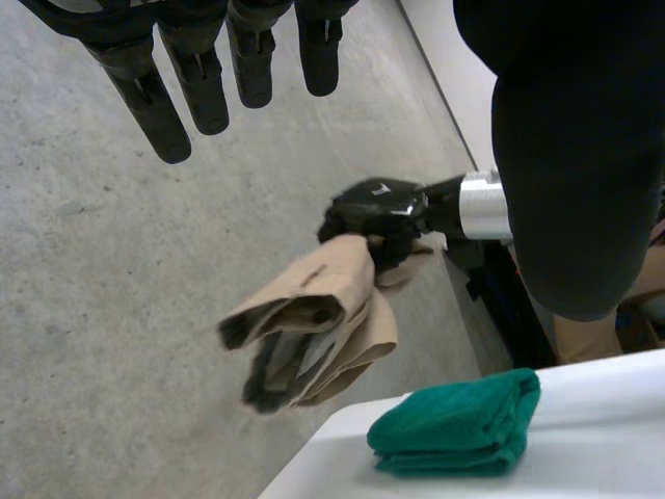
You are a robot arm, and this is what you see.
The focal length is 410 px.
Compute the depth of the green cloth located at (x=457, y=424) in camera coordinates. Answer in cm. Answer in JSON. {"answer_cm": 52.0}
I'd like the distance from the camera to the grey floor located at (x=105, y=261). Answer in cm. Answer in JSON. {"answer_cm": 64.9}
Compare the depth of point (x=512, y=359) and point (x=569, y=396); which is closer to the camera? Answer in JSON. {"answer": "point (x=569, y=396)"}
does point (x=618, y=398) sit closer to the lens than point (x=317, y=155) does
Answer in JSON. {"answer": true}
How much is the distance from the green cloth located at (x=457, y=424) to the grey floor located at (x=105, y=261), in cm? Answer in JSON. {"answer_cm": 57.8}
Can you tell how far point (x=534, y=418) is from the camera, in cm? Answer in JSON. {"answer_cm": 55.6}
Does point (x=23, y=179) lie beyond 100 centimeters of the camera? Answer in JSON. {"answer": false}
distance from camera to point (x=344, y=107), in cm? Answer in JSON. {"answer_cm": 149.5}
